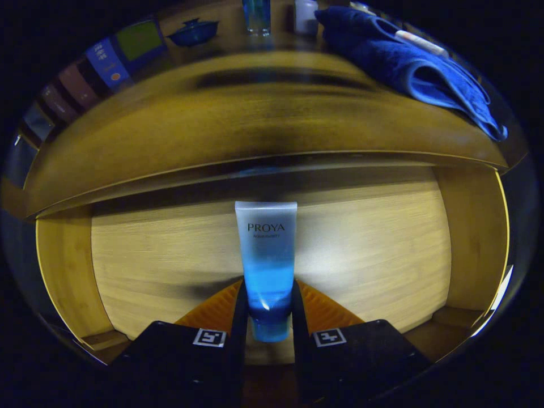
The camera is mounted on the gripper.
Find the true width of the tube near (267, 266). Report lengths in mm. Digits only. 32
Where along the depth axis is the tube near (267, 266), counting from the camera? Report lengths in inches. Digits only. 4.3
